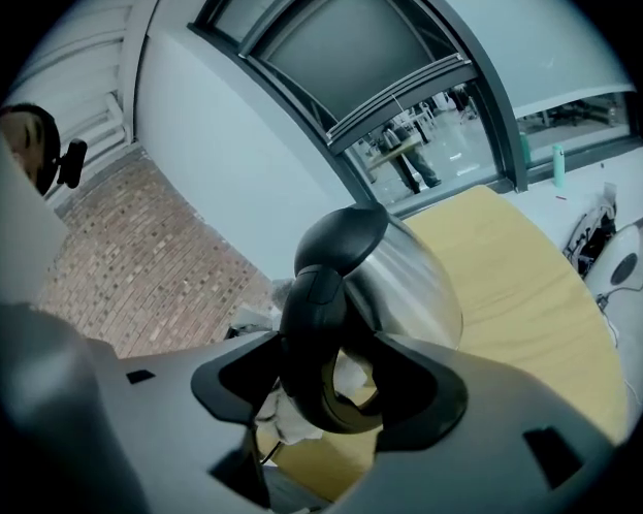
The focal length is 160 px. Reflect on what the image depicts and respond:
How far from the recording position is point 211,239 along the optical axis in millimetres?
1281

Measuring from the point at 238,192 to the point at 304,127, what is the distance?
0.54 m

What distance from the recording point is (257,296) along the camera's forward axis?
145.2 centimetres

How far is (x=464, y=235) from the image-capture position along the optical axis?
0.839 feet

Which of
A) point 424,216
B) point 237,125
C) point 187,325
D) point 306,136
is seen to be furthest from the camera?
point 187,325

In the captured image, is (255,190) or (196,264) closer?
(255,190)

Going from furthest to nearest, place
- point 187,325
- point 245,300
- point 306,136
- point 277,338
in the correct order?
point 245,300 → point 187,325 → point 306,136 → point 277,338

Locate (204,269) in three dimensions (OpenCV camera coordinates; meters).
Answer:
(-1.017, 0.113, 1.183)

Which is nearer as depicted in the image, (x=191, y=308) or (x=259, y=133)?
(x=259, y=133)

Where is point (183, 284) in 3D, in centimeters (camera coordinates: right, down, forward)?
(-112.3, 22.3, 102.1)

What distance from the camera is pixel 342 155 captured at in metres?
0.87

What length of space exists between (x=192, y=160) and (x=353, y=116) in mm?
1059

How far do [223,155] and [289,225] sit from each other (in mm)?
565

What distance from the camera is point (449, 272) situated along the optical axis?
0.792 ft

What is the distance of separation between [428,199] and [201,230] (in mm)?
1883

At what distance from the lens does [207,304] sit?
1.12 m

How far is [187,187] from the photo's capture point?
39.84 inches

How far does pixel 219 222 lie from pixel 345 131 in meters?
1.17

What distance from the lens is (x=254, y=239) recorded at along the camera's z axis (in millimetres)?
1170

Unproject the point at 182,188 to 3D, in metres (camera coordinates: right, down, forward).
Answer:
(-1.227, -0.604, 1.043)

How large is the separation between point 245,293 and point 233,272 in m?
0.22

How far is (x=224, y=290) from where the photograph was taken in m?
1.25

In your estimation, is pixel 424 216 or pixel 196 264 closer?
pixel 424 216
